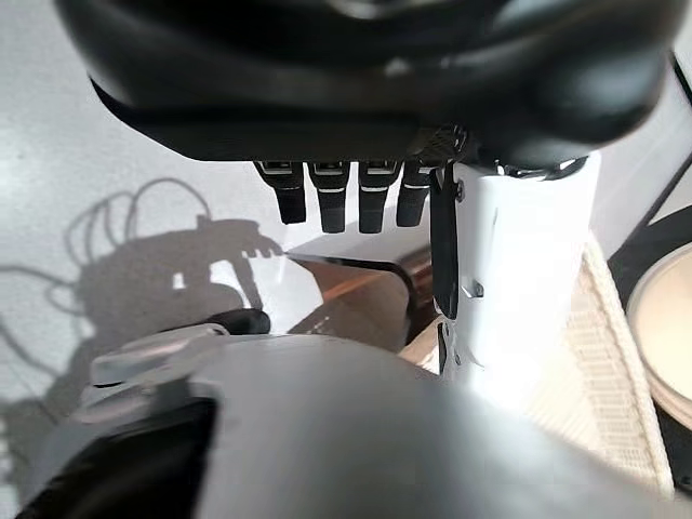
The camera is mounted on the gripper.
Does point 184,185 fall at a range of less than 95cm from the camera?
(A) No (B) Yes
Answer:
B
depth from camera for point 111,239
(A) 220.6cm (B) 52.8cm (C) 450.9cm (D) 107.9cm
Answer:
B
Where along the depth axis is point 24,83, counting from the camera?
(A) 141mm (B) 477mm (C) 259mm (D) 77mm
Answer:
B
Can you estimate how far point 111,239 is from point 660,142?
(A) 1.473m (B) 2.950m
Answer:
A
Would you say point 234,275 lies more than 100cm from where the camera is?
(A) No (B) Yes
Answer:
A
